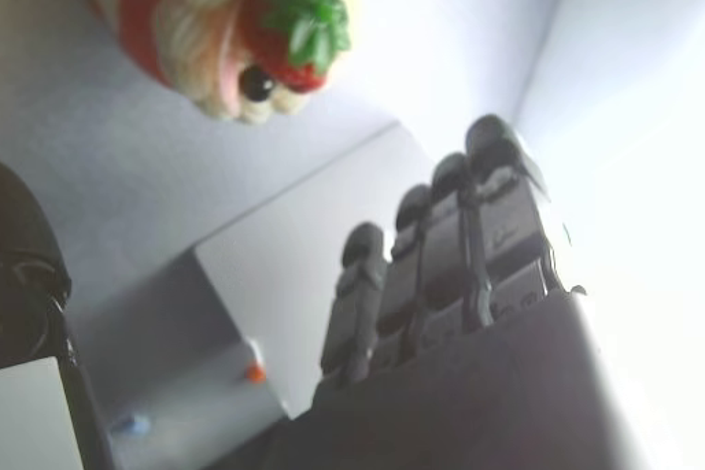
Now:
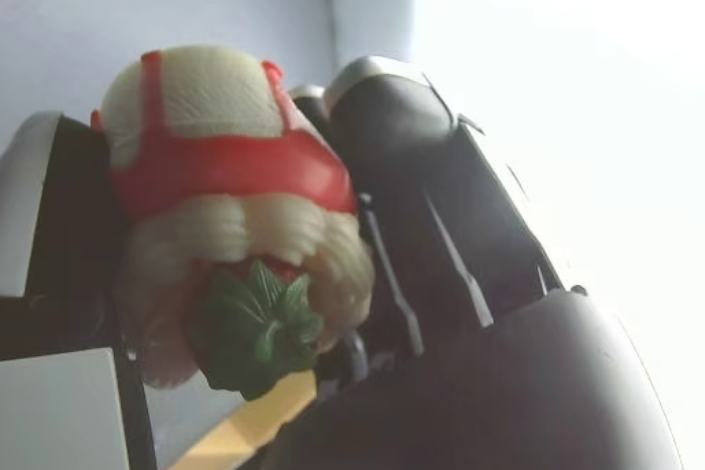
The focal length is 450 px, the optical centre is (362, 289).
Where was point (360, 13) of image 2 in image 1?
[587, 71]
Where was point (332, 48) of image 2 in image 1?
[528, 93]
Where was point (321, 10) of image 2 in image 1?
[535, 57]
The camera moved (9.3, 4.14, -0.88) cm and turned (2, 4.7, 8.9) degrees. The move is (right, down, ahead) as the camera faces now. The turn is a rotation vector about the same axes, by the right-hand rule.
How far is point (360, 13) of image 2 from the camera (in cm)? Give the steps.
In image 1: (587, 71)
Lens distortion: small
With the camera's turn undone = (587, 71) rotated by (-2, -4.7, -8.9) degrees = (507, 69)
Disparity in x = 507 − 360 = 147 px
Pixels from centre = 507 − 362 = 145 px
Depth = (focal length × move right − pixels from centre × move ahead) ÷ disparity = (450 × 9.3 − 145 × (-0.88)) ÷ 147 = (4185 − (-127.6)) ÷ 147 = 4312.6 ÷ 147 = 29.3 cm
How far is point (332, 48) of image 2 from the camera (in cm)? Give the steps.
In image 1: (528, 93)
Lens distortion: small
With the camera's turn undone = (528, 93) rotated by (-2, -4.7, -8.9) degrees = (456, 96)
Disparity in x = 456 − 332 = 124 px
Pixels from centre = 456 − 362 = 94 px
Depth = (focal length × move right − pixels from centre × move ahead) ÷ disparity = (450 × 9.3 − 94 × (-0.88)) ÷ 124 = (4185 − (-82.72)) ÷ 124 = 4267.72 ÷ 124 = 34.4 cm
